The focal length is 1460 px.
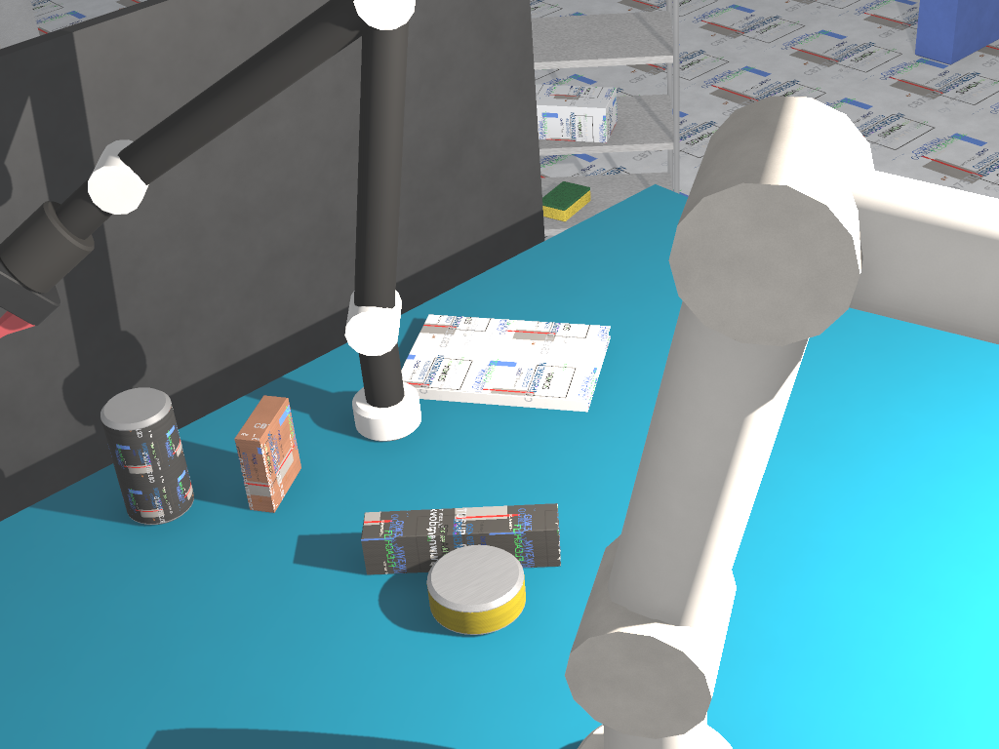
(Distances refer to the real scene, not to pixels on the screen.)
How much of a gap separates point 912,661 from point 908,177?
2.27 meters

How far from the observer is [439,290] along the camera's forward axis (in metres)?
2.07

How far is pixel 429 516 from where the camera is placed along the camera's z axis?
1326 mm

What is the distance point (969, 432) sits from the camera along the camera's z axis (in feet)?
4.73

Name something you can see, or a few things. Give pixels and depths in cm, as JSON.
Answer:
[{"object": "box", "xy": [268, 453], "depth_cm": 138.9}]

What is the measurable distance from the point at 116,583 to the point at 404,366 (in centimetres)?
40.0

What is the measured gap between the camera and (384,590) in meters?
1.31

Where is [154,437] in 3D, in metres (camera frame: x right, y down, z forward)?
(-0.320, 0.058, 1.358)

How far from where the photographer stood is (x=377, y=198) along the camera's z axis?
53.24 inches

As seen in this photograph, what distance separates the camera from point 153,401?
1.37 metres

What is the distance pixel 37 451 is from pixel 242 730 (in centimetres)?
65.9

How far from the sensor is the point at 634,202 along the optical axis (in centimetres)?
188.5

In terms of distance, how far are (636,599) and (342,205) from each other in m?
1.06

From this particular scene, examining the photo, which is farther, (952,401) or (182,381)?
(182,381)

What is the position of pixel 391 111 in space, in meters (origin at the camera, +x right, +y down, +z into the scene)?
(-0.096, -0.235, 1.305)

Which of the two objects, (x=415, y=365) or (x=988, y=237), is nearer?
(x=988, y=237)

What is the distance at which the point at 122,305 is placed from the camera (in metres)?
1.72
